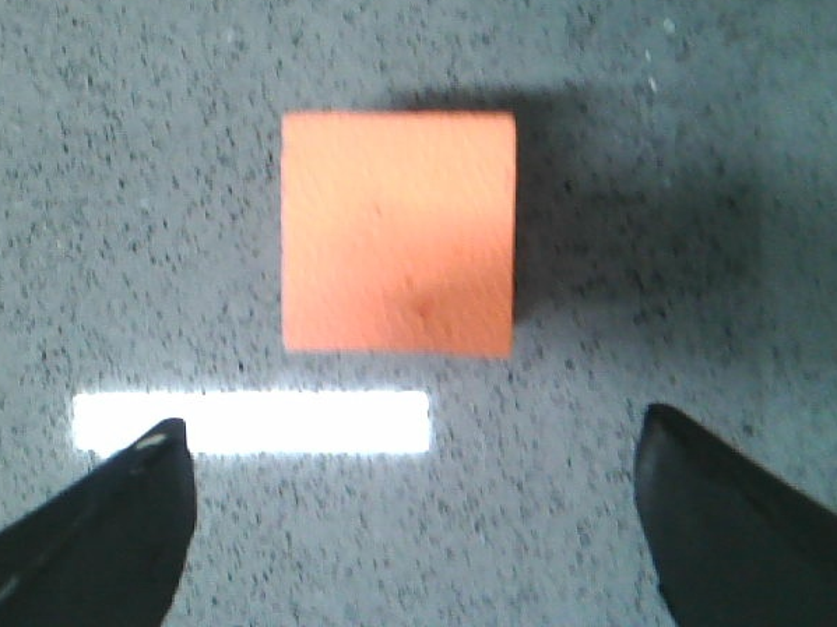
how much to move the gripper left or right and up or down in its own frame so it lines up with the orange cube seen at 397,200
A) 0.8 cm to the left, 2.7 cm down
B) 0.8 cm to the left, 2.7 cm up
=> B
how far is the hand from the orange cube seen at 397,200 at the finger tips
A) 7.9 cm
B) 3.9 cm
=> A
